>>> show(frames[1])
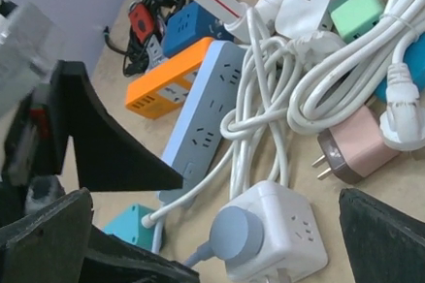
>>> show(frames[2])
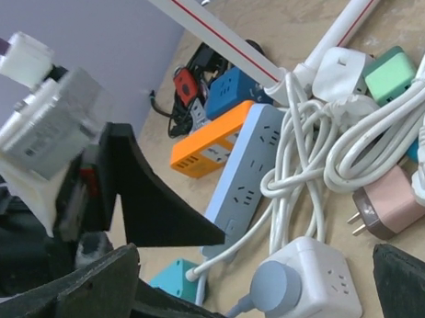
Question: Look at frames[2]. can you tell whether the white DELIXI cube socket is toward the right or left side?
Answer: right

